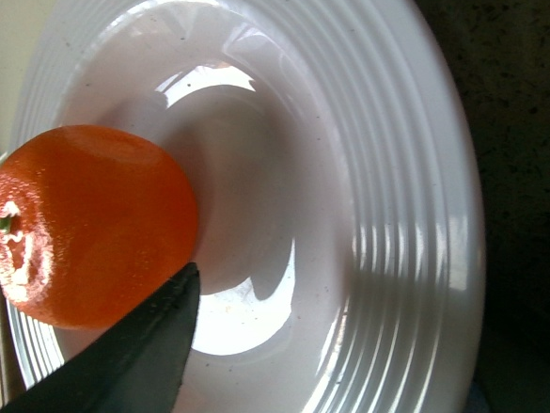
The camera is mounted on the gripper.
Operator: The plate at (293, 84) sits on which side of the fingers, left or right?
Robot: The plate? left.
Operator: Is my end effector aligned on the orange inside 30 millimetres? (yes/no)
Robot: No
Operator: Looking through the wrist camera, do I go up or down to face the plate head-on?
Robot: Camera frame says up.
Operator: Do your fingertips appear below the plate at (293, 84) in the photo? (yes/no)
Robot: Yes.
